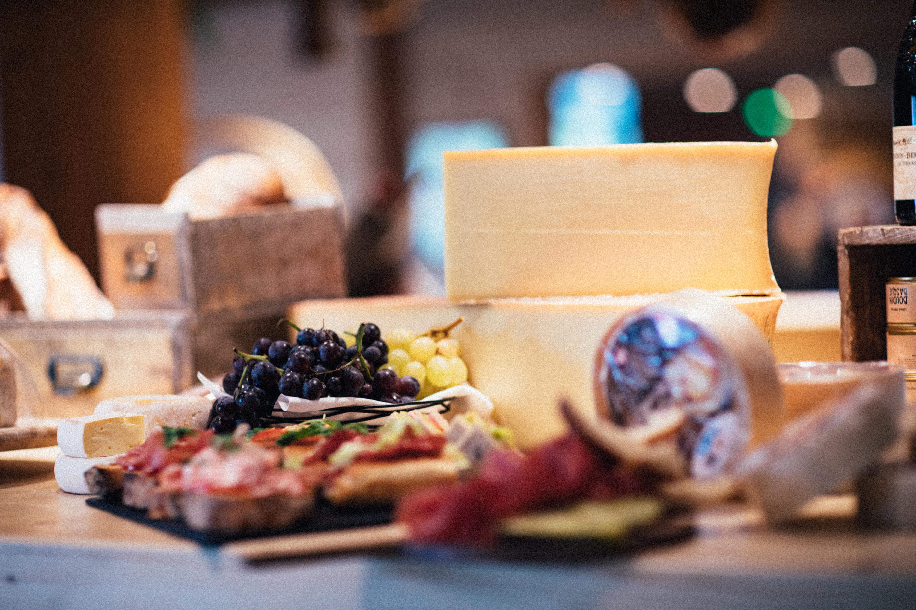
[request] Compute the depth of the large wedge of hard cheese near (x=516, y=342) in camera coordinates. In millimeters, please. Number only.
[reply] 1160
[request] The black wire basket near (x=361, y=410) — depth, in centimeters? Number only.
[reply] 110.4
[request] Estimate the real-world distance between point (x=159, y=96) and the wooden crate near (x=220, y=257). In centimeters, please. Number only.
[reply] 47.4
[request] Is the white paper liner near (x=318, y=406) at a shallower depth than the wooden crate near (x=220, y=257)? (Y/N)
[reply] Y.
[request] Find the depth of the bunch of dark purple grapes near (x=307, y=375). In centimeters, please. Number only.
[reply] 110.9
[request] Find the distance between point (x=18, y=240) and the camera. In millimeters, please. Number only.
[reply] 1421
